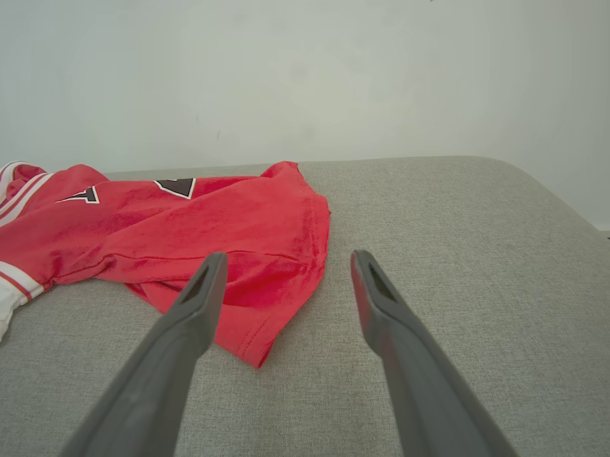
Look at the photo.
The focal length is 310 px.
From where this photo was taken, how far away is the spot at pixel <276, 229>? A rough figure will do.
around 27 centimetres
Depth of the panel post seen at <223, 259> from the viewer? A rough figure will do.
This image doesn't seem to have a panel post in it.
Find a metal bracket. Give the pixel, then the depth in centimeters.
I can't spot any metal bracket.
